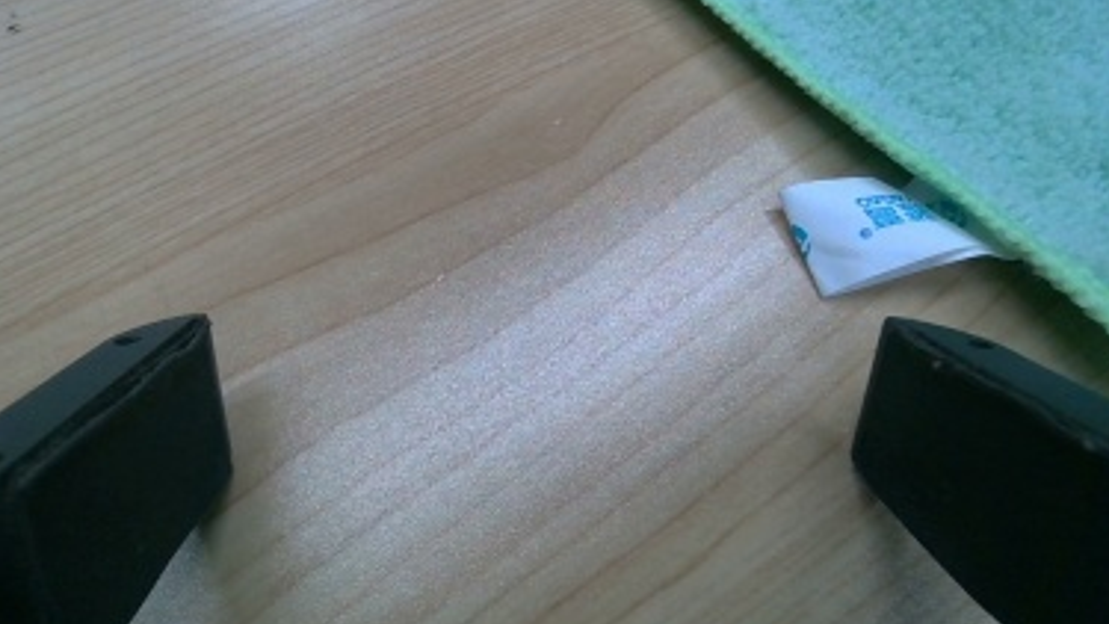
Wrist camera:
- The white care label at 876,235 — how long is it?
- 1.2 in
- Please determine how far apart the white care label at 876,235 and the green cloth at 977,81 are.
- 1.9 in
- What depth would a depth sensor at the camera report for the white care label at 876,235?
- 4.1 in
